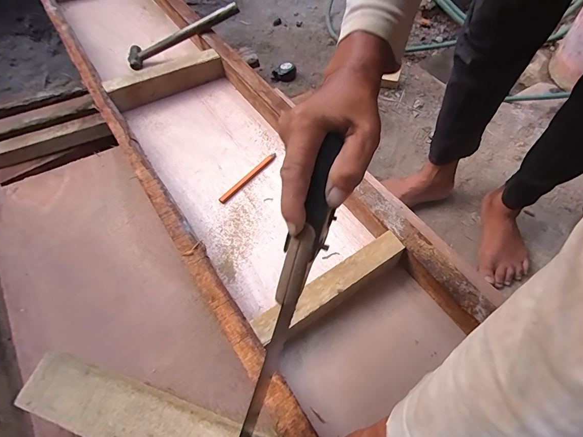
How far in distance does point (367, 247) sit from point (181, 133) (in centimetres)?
46.7

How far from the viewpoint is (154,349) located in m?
0.477

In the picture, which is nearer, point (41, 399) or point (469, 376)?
point (469, 376)

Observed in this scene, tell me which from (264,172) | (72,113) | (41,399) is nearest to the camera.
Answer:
(41,399)

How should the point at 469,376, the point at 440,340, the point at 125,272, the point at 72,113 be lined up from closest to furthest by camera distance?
1. the point at 469,376
2. the point at 440,340
3. the point at 125,272
4. the point at 72,113

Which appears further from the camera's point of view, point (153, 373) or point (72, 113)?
point (72, 113)

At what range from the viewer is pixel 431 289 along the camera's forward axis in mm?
478

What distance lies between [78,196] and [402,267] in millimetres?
586

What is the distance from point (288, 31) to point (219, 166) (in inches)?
35.96

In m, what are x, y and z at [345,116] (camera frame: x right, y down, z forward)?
(0.042, -0.078, 0.251)

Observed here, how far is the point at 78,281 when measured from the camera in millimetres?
541

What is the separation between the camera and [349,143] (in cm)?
25.3

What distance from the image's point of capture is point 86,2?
3.337ft

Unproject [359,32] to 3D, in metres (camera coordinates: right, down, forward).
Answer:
(0.062, -0.167, 0.295)

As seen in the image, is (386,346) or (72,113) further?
(72,113)

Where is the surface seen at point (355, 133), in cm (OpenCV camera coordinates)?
(5.0, -6.5, 25.4)

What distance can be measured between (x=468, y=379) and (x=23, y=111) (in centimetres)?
121.8

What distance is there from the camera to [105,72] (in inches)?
34.28

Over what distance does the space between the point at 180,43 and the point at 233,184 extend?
0.463 metres

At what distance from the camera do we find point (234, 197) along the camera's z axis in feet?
2.019

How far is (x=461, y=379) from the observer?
0.674 ft

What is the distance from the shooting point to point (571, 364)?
0.495 feet

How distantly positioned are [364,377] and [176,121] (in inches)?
24.43
